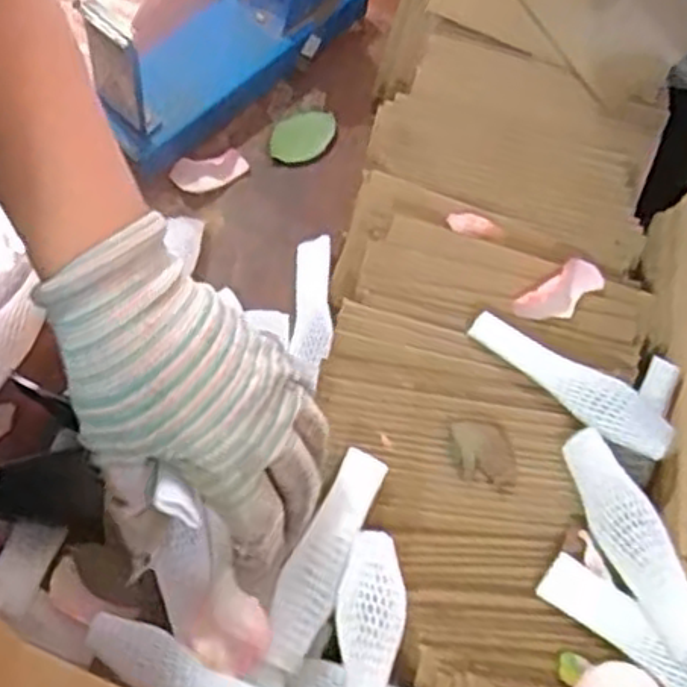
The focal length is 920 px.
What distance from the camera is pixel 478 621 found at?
1.388 ft

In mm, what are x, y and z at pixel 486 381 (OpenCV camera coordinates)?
(69, 17, 472)

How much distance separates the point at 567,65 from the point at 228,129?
206mm

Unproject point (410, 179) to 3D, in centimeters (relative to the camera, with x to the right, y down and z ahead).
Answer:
(3.6, -9.2, 51.2)

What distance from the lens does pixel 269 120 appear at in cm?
57.9

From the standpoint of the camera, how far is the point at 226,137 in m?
0.57

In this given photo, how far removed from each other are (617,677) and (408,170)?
0.861 ft

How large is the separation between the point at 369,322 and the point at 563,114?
0.17 metres

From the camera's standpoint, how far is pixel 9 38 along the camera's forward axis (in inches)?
12.71

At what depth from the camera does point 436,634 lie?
0.42 metres

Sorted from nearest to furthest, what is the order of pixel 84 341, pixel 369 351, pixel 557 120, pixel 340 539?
1. pixel 84 341
2. pixel 340 539
3. pixel 369 351
4. pixel 557 120

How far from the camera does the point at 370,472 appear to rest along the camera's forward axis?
0.43 m

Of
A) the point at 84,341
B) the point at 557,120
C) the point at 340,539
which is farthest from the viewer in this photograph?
the point at 557,120

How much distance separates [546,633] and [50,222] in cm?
27.2

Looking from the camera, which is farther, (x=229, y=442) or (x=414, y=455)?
(x=414, y=455)

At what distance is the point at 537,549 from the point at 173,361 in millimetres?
197

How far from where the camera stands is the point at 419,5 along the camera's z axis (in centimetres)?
53.4

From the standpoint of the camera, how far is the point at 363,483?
43.0 centimetres

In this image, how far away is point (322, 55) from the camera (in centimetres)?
59.4

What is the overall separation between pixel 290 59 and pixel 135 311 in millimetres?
298

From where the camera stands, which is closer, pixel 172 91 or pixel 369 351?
pixel 369 351

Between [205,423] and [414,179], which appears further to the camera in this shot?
[414,179]

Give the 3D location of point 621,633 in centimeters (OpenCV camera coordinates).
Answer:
(11.3, 11.9, 42.0)
